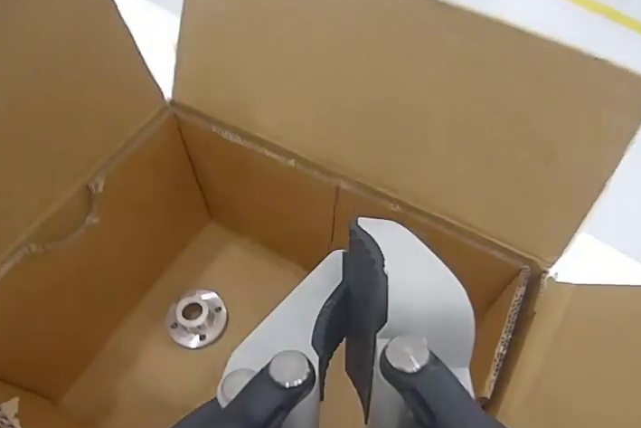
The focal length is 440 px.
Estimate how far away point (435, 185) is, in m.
0.29
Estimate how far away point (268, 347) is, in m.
0.09
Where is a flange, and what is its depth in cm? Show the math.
Pixel: (198, 319)
Opposite edges: (175, 342), (220, 297)
Span in the image = √((220 − 175)² + (342 − 297)²) = 64 px
Real span ≈ 5.6 cm
Depth = focal length × real span / span in the image = 440 × 5.6 / 64 = 38.5 cm
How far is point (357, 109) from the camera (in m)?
0.28
